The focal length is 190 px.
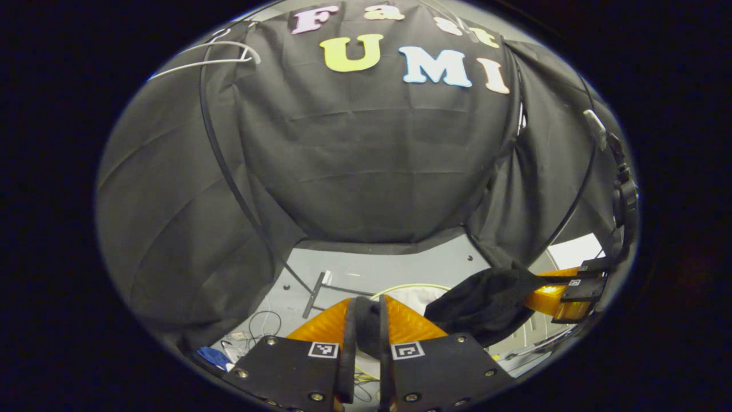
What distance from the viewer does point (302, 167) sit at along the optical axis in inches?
38.55

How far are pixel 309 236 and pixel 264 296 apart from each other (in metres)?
0.628

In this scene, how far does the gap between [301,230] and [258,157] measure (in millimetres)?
736

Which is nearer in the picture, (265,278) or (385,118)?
(385,118)

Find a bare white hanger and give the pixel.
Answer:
[211,52]

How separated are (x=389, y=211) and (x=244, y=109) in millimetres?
1156

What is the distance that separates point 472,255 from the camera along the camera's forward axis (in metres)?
1.030

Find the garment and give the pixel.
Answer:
(486,303)

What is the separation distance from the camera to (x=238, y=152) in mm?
812

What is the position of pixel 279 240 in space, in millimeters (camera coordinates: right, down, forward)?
(-620, 262, 1196)

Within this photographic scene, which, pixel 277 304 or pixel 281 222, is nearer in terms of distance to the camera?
pixel 277 304

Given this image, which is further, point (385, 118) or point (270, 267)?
point (270, 267)

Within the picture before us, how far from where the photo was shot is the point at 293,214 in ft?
3.933

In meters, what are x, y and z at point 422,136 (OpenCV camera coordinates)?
(0.303, -0.433, 0.867)

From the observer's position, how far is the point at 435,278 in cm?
95.4

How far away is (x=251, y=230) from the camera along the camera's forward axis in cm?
92.8

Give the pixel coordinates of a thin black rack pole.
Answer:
(229,171)

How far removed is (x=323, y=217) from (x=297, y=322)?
2.591 feet

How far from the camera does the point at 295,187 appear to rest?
1.063 meters

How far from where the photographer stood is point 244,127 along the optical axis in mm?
784

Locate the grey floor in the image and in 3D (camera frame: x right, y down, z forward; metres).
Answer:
[400, 266], at (0.223, 0.418, 1.098)

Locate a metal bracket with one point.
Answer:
(315, 289)
